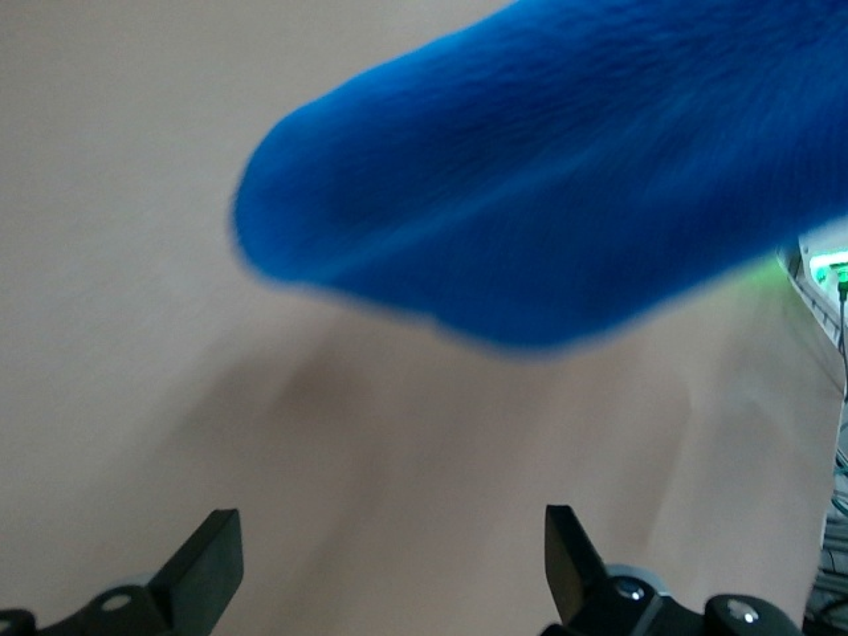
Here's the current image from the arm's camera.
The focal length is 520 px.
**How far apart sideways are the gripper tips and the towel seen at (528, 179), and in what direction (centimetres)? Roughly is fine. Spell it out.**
Right by five centimetres.

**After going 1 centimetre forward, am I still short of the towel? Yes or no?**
Yes.

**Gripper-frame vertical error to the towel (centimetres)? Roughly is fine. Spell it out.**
Up by eleven centimetres.

